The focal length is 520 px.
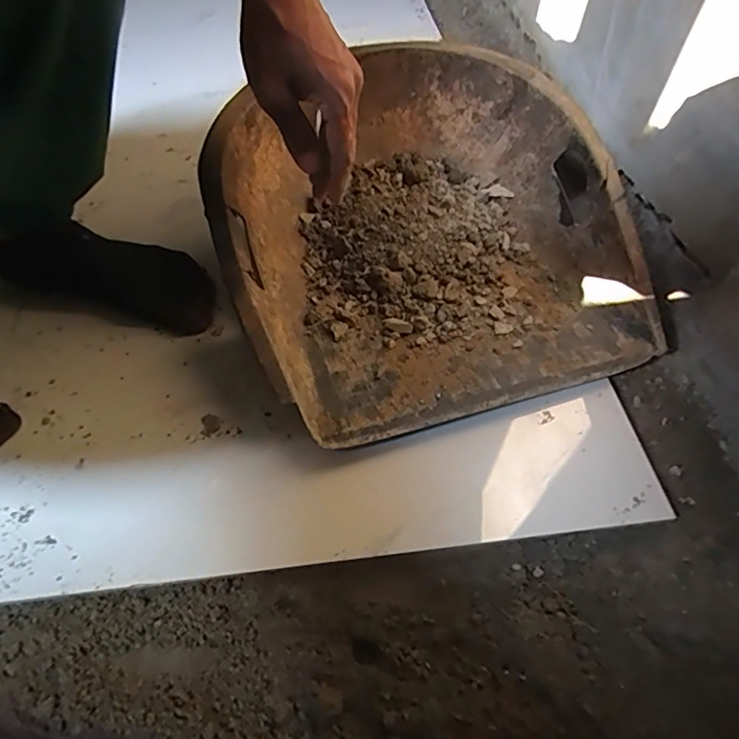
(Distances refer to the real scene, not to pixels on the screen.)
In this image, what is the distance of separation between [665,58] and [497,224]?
227mm

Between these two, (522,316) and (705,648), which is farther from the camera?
(522,316)

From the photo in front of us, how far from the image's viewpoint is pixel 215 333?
54.6cm

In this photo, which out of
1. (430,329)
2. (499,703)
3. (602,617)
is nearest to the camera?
(499,703)

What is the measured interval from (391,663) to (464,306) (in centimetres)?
34.1

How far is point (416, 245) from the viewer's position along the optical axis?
1.894ft

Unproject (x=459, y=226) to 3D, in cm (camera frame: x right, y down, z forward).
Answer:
(10.5, -16.6, 60.8)

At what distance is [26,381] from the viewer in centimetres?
51.3

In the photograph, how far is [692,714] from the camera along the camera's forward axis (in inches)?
15.09

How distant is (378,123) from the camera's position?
2.162ft

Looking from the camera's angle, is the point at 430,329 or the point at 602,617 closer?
the point at 602,617

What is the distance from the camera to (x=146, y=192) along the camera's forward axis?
705mm

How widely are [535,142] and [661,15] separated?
0.16 meters

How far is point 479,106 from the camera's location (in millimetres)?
629

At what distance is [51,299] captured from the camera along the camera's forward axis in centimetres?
56.2

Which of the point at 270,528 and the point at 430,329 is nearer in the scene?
the point at 270,528

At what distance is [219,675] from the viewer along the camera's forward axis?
0.39 metres

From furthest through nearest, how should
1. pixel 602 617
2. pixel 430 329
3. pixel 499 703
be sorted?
pixel 430 329 → pixel 602 617 → pixel 499 703

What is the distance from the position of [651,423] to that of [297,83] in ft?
1.45

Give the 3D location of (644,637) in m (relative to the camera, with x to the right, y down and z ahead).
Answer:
(0.217, 0.212, 0.414)

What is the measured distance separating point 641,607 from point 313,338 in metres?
0.37

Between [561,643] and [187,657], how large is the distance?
0.29 meters

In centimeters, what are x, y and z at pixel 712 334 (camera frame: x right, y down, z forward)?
(35.3, -3.6, 53.8)
